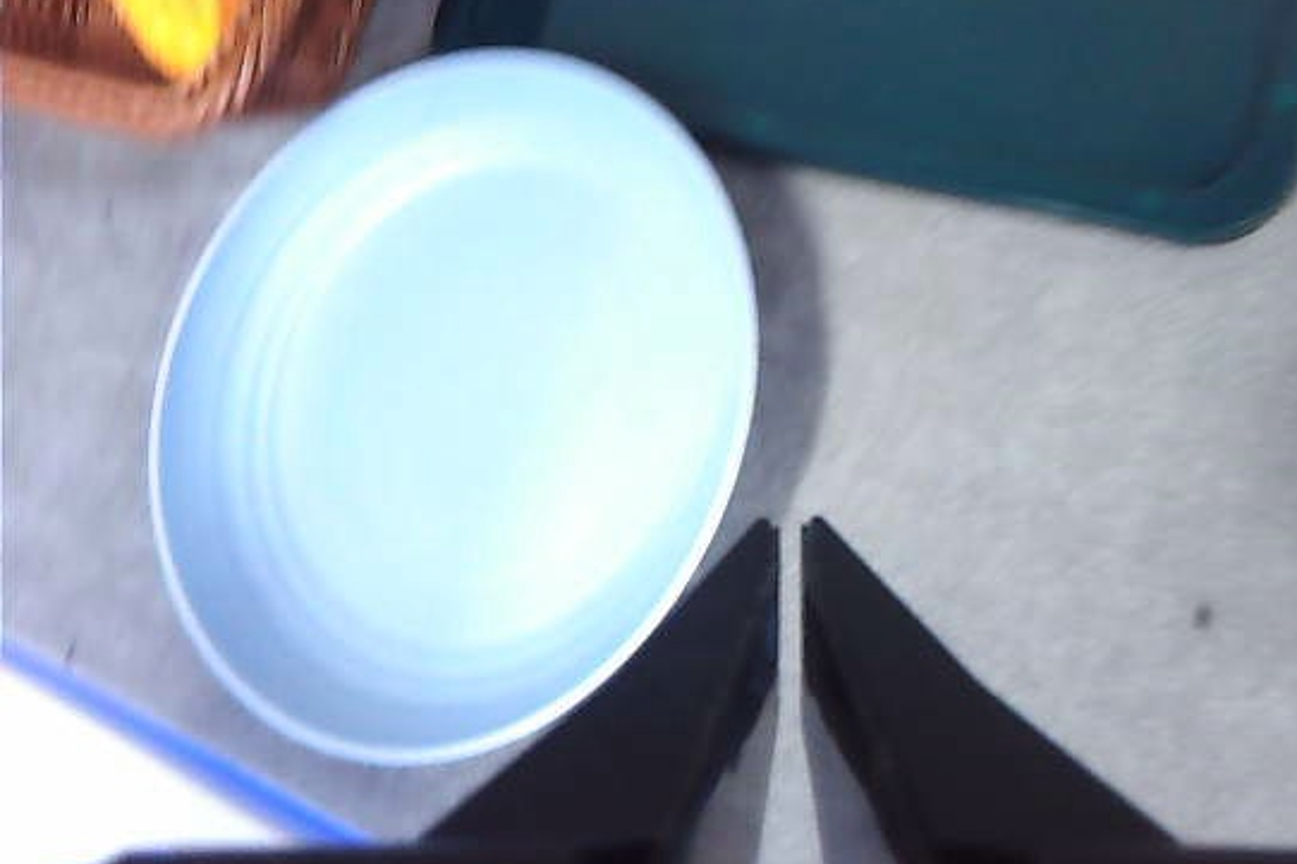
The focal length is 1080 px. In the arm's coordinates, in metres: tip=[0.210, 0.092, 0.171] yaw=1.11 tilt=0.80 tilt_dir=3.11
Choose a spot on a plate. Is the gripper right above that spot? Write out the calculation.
Plate: at (458, 400)
Going straight down, the gripper lands at: (1037, 616)
Error right in the image ≈ -0.167 m
Error up in the image ≈ 0.064 m
Image right, in the arm's axes = (cos(yaw), sin(yaw)) = (cos(1.11), sin(1.11)) = (0.445, 0.896)
Image up, in the arm's axes = (-sin(yaw), cos(yaw)) = (-0.896, 0.445)
Move = error right · image right + error up · image up = -0.167 · (0.445, 0.896) + 0.064 · (-0.896, 0.445) = (-0.132, -0.121) m
New position = tip + move = (0.210, 0.092) + (-0.132, -0.121) = (0.078, -0.029) m
Length of the move = √((-0.132)² + (-0.121)²) = 0.179 m
Lined up (within 0.02 m)? 0.179 ≥ 0.02, so no
